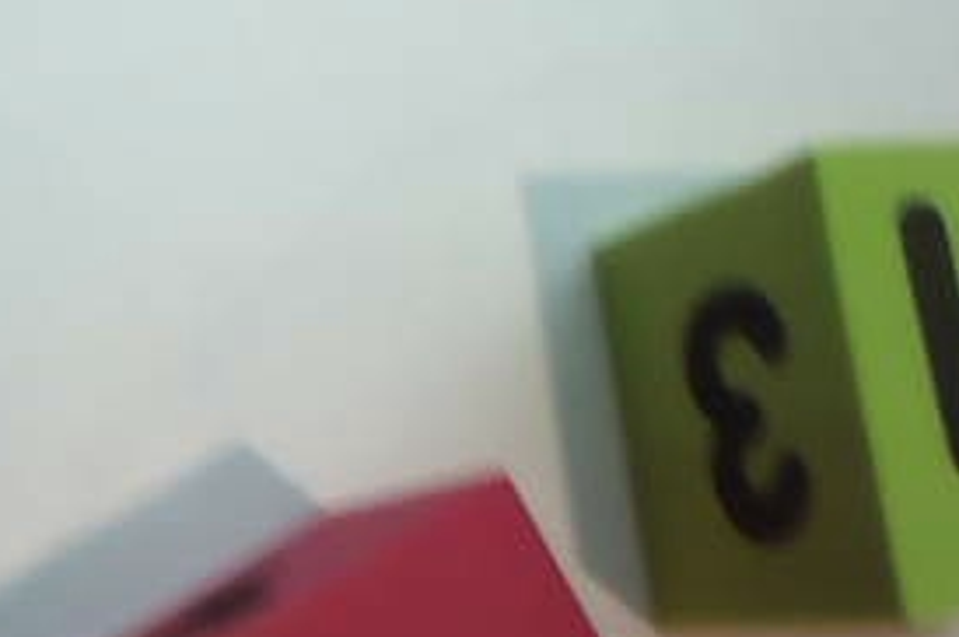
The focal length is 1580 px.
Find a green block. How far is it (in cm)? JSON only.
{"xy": [915, 369], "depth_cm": 17.3}
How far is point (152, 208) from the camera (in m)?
0.203
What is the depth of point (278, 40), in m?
0.215
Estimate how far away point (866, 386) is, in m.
0.171
